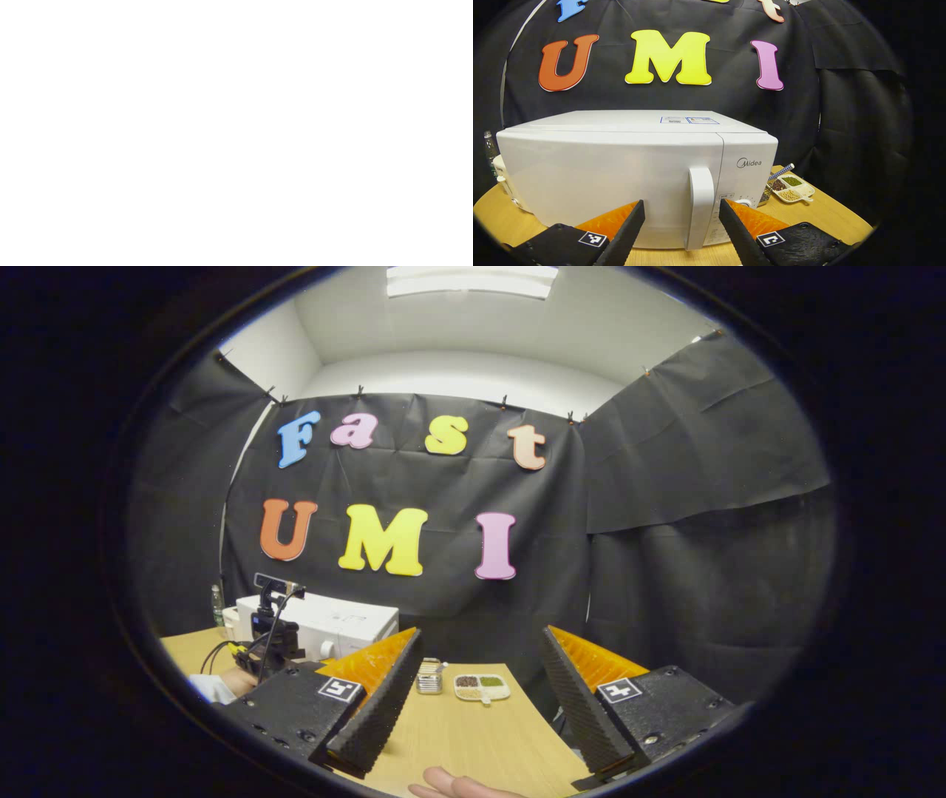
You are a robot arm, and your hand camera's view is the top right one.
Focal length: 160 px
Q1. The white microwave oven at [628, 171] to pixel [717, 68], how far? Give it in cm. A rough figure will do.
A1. 58 centimetres.

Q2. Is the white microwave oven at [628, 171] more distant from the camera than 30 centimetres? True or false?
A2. False.

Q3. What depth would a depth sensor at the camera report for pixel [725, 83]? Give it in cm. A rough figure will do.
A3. 60 centimetres.

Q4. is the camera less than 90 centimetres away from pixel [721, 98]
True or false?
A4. True.

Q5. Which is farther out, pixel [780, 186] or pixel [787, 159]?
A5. Pixel [787, 159].

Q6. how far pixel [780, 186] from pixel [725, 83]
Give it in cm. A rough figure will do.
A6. 47 centimetres.

